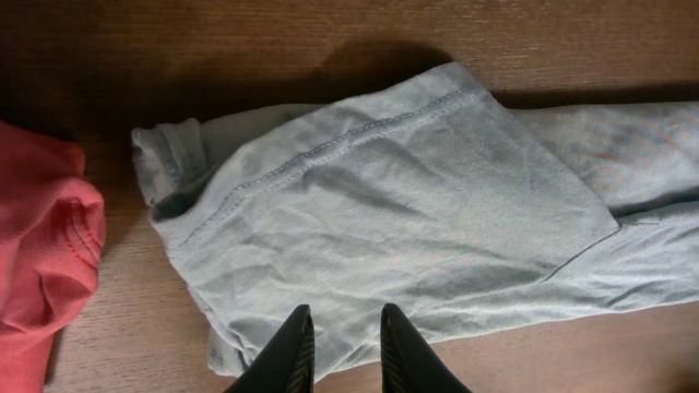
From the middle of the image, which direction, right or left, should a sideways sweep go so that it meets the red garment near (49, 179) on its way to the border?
Left
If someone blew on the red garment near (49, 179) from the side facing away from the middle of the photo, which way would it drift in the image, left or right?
Right
